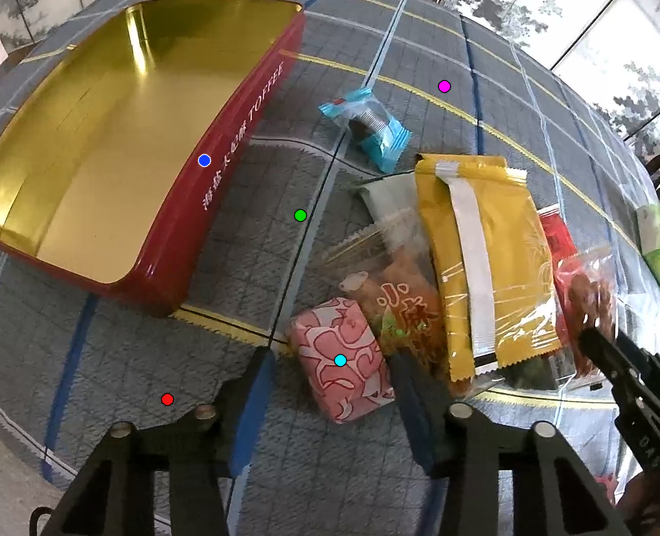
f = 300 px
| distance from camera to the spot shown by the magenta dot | 23.1cm |
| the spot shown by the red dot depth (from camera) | 11.4cm |
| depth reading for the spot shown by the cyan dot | 11.5cm |
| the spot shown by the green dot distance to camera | 15.6cm |
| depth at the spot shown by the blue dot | 11.1cm |
